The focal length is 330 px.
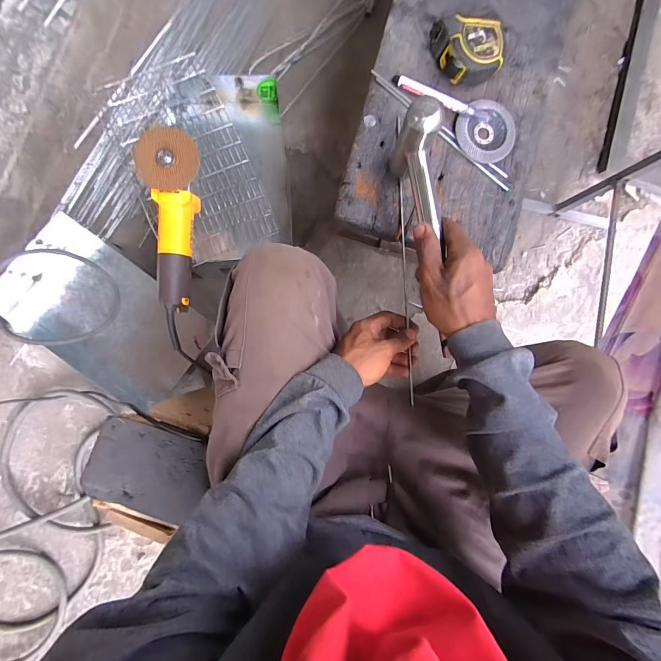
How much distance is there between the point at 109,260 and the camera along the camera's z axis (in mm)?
675

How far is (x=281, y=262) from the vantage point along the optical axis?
0.35 m

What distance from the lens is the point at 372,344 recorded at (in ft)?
1.23

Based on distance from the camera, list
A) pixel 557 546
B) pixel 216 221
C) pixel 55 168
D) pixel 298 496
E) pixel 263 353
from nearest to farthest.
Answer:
pixel 557 546 < pixel 298 496 < pixel 263 353 < pixel 216 221 < pixel 55 168

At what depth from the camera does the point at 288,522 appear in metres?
0.30

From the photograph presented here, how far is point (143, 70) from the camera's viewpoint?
0.80 metres

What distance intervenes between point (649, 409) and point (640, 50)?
0.94 metres

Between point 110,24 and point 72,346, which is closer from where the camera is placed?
point 72,346

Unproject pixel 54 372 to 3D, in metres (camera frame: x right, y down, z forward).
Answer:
(-0.643, 0.097, 0.767)

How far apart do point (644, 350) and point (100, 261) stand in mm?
1126

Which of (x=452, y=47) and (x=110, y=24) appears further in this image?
(x=110, y=24)

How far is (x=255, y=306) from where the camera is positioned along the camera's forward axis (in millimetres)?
347

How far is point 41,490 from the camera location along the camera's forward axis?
29.85 inches

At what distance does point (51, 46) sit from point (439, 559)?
1119 mm

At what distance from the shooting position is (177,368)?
2.225 feet

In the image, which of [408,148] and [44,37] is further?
[44,37]

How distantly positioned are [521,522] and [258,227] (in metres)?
0.59

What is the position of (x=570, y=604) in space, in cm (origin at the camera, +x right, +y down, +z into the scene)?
(17.4, 20.0, 24.0)

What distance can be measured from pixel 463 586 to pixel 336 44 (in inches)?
42.04

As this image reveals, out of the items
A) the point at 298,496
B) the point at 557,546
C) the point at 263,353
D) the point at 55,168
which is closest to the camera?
the point at 557,546

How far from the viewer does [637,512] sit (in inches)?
23.85

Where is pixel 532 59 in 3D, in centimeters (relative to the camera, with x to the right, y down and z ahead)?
(27.8, -37.4, 45.4)

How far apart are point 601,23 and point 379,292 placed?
3.195ft
